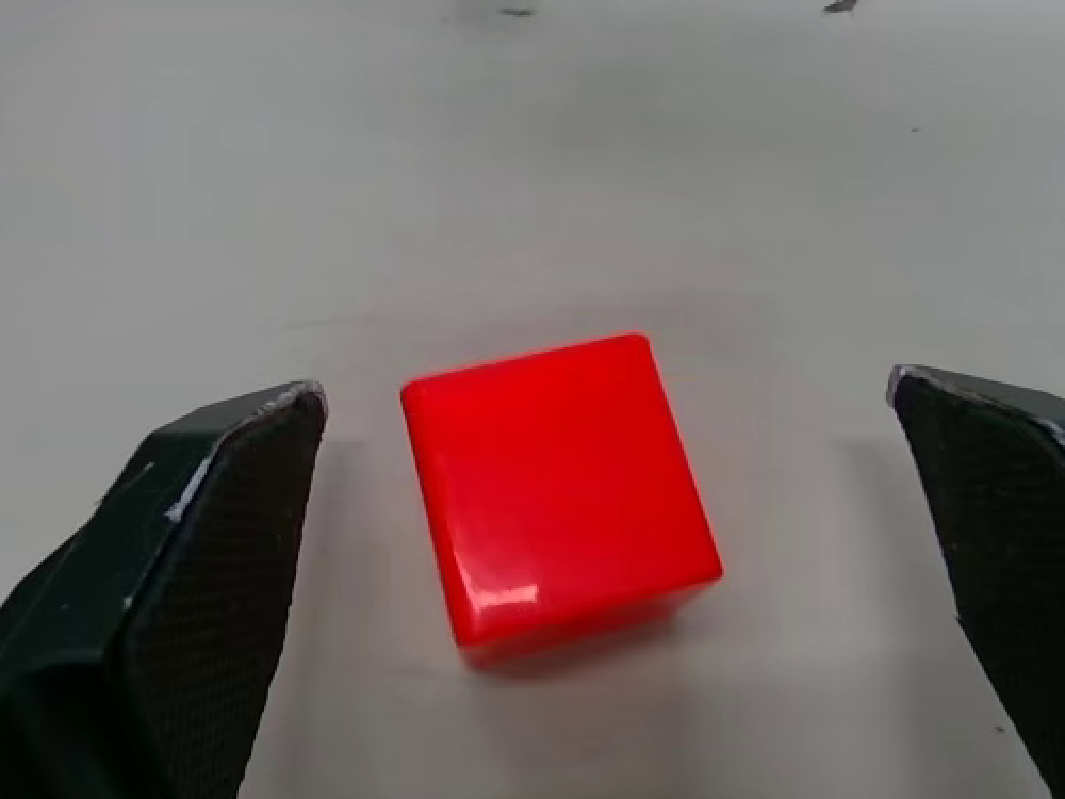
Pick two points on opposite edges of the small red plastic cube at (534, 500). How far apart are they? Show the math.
True span ≈ 2.9 cm
Opposite edges: (430, 525), (687, 464)
Apparent span = √((687 − 430)² + (525 − 464)²) = 264 px
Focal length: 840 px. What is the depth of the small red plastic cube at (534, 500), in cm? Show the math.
Depth = focal length × true span / apparent span = 840 × 2.9 / 264 = 9.2 cm
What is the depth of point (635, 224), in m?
0.133
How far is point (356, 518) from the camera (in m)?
0.109
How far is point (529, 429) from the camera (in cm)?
9.4
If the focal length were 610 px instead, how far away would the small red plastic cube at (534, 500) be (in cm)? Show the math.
Depth = focal length × true span / apparent span = 610 × 2.9 / 264 = 6.7 cm
